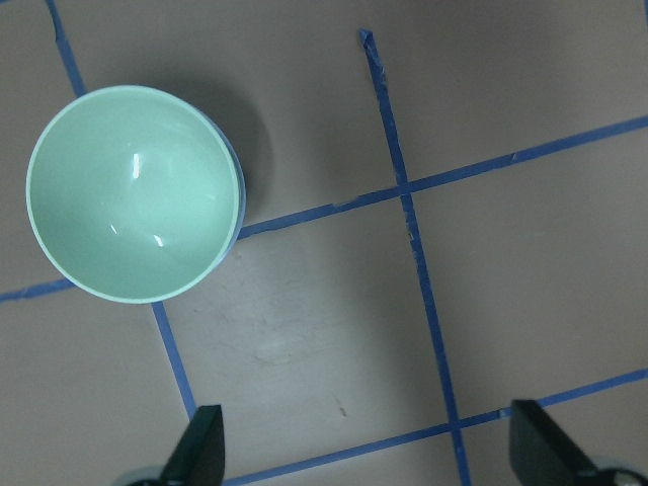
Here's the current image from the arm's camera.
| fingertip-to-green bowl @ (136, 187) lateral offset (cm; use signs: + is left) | 17.3 |
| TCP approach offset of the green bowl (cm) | 24.1 |
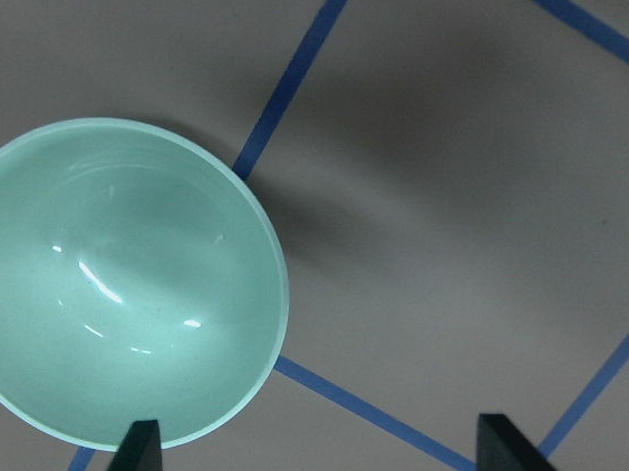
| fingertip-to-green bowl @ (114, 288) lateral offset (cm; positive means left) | 9.6 |
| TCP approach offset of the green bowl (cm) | 10.9 |
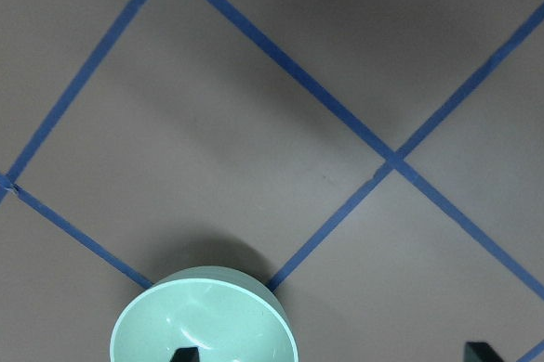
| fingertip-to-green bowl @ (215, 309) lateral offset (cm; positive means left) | 8.5 |
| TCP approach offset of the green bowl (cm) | 21.7 |
